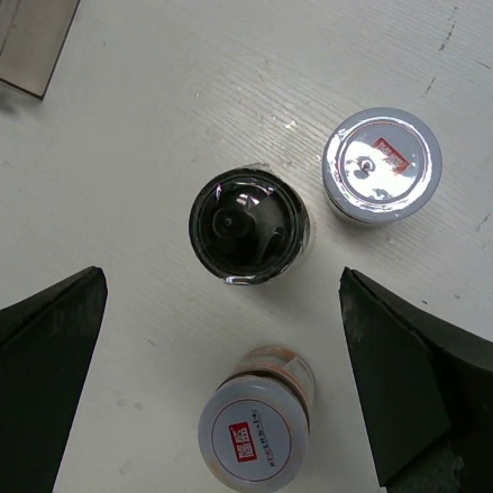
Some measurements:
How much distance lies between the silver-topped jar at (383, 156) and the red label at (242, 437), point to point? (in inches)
6.7
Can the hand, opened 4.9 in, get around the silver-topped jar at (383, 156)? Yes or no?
Yes.
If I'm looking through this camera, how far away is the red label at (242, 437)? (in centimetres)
24.0
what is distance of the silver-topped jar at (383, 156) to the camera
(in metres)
0.230
